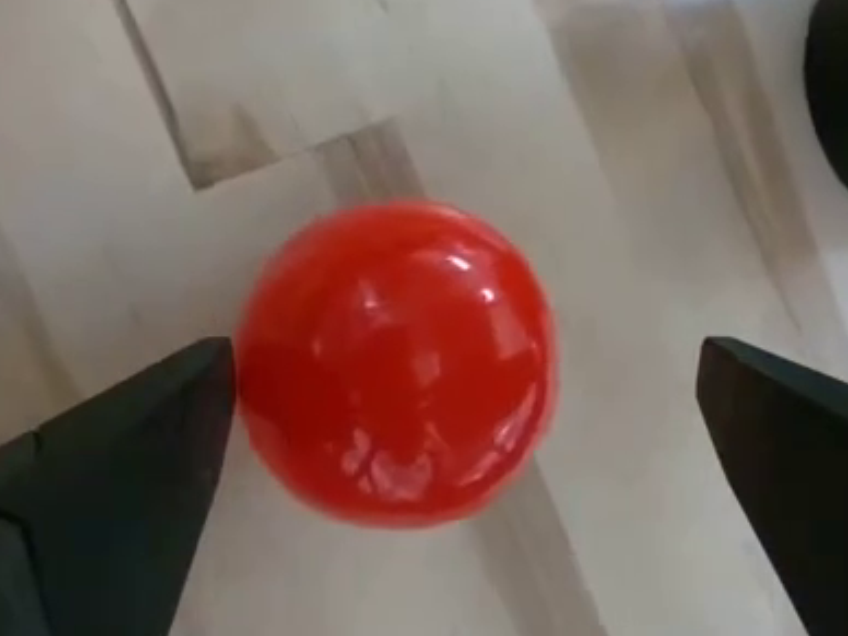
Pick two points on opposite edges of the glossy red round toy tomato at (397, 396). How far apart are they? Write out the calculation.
Physical size ≈ 5.3 cm
Endpoints: (383, 204), (407, 528)
Size in pixels = sqrt((407 - 383)^2 + (528 - 204)^2) = 325 px
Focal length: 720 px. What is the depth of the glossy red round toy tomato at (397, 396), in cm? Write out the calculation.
Distance from the camera = focal length * physical size / size in pixels = 720 * 5.3 / 325 = 11.7 cm
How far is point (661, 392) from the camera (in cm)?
17.4
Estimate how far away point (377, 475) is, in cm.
11.1
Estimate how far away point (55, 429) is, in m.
0.075
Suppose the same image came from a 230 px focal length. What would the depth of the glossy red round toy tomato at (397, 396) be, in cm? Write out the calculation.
Distance from the camera = focal length * physical size / size in pixels = 230 * 5.3 / 325 = 3.8 cm
